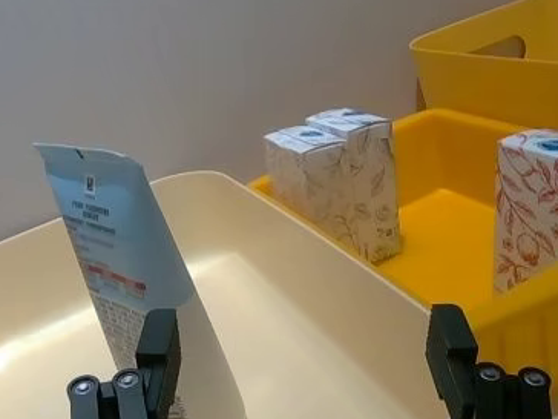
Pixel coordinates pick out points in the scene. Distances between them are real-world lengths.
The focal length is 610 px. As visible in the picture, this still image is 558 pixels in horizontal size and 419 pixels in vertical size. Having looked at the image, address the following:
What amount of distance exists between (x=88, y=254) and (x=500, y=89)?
30.7cm

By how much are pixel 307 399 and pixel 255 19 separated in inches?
11.51

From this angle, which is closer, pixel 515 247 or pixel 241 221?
pixel 515 247

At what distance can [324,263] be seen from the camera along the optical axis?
1.098ft

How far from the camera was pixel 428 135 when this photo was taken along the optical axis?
0.49 metres

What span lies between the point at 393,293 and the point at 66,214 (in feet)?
0.48

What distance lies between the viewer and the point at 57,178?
25.0 cm

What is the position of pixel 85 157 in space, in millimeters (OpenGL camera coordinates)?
(-74, 20, -231)

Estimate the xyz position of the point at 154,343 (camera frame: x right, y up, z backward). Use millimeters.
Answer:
(-34, -37, -166)

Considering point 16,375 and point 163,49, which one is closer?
point 16,375

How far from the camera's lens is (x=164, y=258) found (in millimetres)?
227

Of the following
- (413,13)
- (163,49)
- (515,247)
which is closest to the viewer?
(515,247)

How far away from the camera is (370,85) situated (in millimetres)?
526

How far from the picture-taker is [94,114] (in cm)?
44.8

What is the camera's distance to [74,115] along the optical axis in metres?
0.44

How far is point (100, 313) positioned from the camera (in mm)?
265

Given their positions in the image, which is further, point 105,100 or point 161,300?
point 105,100

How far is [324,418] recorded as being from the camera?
0.31 metres

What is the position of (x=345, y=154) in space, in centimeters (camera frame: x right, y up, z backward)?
(4.2, 3.5, -38.4)

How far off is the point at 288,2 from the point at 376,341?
11.51 inches

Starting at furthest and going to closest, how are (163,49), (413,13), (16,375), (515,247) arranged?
(413,13)
(163,49)
(16,375)
(515,247)

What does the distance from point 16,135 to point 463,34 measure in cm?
38.5

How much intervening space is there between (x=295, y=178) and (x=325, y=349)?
10.9 cm
